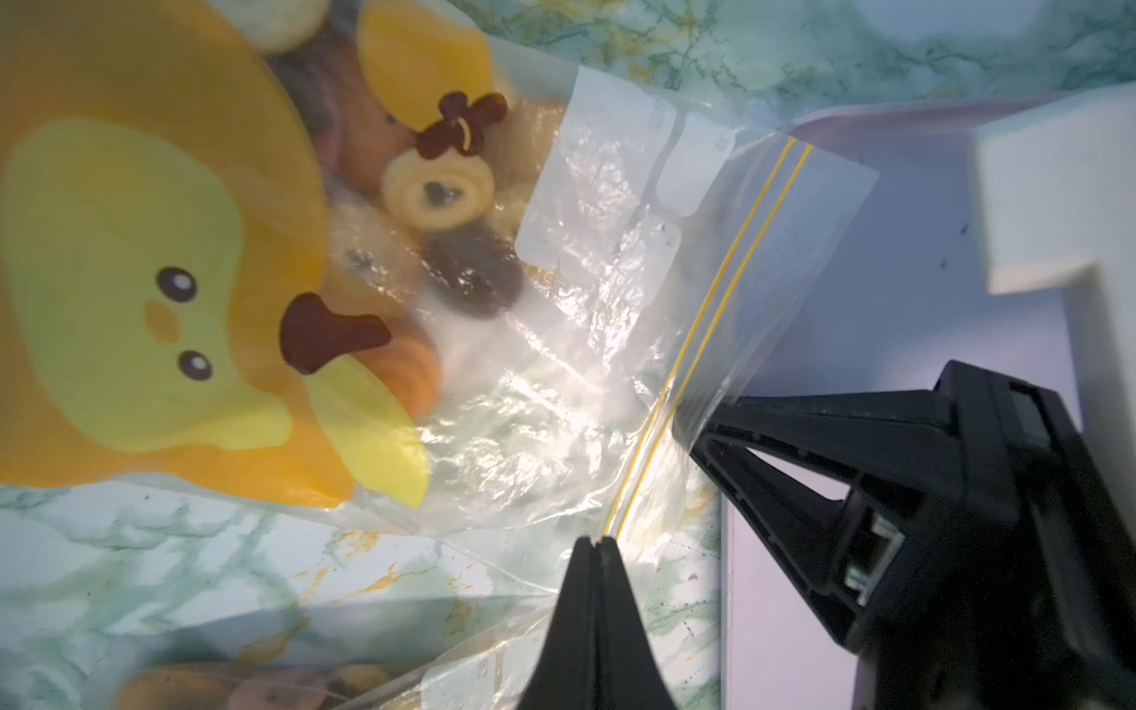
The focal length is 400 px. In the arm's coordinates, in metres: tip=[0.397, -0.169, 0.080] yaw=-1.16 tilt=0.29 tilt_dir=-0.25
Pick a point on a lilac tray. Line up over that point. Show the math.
Lilac tray: pixel (786, 615)
Spot straight below the gripper: (557, 432)
Error right in the image ≈ 0.116 m
Error up in the image ≈ -0.109 m
Image right, in the arm's axes = (cos(yaw), sin(yaw)) = (cos(-1.16), sin(-1.16)) = (0.399, -0.917)
Image up, in the arm's axes = (-sin(yaw), cos(yaw)) = (0.917, 0.399)
Move = error right * image right + error up * image up = 0.116 * (0.399, -0.917) + (-0.109) * (0.917, 0.399) = (-0.054, -0.150) m
Goal = tip + move = (0.397, -0.169) + (-0.054, -0.150) = (0.343, -0.319) m
Length of the move = sqrt((-0.054)^2 + (-0.150)^2) = 0.159 m
Lined up before moving (within 0.02 m)? 0.159 >= 0.02, so no
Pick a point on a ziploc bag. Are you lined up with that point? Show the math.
Ziploc bag: pixel (615, 344)
Spot straight below the gripper: (557, 432)
Error right in the image ≈ 0.021 m
Error up in the image ≈ 0.034 m
Image right, in the arm's axes = (cos(yaw), sin(yaw)) = (cos(-1.16), sin(-1.16)) = (0.399, -0.917)
Image up, in the arm's axes = (-sin(yaw), cos(yaw)) = (0.917, 0.399)
Move = error right * image right + error up * image up = 0.021 * (0.399, -0.917) + 0.034 * (0.917, 0.399) = (0.040, -0.006) m
Goal = tip + move = (0.397, -0.169) + (0.040, -0.006) = (0.437, -0.175) m
Length of the move = sqrt(0.040^2 + (-0.006)^2) = 0.040 m
Lined up (within 0.02 m)? 0.040 >= 0.02, so no
